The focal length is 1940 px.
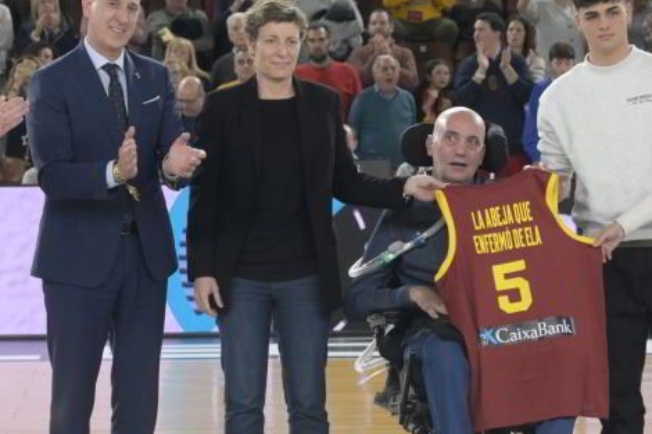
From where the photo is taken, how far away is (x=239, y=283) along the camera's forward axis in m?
6.57

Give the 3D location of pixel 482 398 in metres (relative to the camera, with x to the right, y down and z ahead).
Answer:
(0.51, 0.59, 6.32)

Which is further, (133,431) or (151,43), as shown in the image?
(151,43)

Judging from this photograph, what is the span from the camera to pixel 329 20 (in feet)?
50.9

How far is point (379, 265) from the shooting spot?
6500 millimetres

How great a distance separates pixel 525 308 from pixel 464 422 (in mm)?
428

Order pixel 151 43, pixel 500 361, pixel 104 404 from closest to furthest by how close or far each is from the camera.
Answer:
pixel 500 361
pixel 104 404
pixel 151 43

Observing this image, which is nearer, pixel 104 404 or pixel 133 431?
pixel 133 431

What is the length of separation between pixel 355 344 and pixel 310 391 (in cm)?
588

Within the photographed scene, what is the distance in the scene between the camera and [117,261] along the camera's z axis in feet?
21.1

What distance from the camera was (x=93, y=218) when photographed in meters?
6.44

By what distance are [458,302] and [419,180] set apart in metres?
0.44

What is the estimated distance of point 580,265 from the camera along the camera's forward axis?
6473 mm

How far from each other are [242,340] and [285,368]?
203mm

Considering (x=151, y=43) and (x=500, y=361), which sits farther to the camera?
(x=151, y=43)

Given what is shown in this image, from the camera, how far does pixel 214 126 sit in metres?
6.57

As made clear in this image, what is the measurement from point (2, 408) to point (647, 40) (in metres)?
7.87

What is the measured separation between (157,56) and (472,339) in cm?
898

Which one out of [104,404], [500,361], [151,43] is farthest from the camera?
[151,43]

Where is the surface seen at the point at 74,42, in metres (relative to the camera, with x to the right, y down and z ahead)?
(-2.00, -1.39, 15.38)

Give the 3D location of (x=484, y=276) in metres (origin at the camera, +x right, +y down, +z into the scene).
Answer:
(0.53, 0.20, 6.41)

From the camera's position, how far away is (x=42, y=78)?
6.51 metres

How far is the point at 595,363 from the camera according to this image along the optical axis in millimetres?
6422
